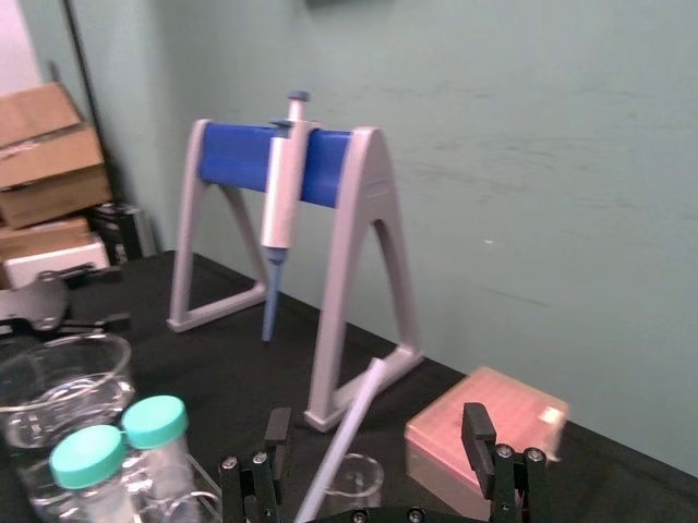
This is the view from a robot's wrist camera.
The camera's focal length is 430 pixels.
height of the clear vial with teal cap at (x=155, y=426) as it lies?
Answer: It's 4.8 inches tall.
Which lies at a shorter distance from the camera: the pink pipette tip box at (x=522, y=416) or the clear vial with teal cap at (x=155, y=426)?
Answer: The clear vial with teal cap is closer to the camera.
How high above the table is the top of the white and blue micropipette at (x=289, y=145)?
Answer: Its top is 11.4 inches up.
